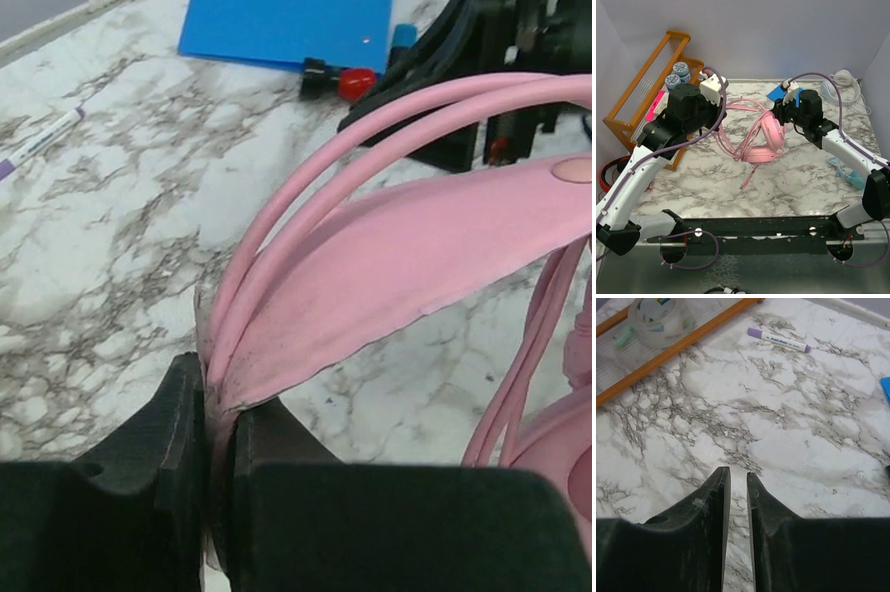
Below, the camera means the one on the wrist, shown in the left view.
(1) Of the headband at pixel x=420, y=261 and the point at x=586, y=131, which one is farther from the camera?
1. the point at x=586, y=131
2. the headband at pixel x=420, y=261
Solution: 1
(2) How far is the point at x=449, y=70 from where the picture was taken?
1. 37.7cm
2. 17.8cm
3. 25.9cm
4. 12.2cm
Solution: 3
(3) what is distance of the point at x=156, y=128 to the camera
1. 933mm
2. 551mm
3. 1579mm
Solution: 2
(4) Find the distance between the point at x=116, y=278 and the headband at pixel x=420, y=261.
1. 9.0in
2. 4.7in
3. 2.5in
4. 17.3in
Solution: 4
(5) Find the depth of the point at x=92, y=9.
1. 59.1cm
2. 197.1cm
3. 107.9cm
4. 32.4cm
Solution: 1
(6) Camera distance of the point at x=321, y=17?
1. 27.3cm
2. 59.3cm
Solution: 2
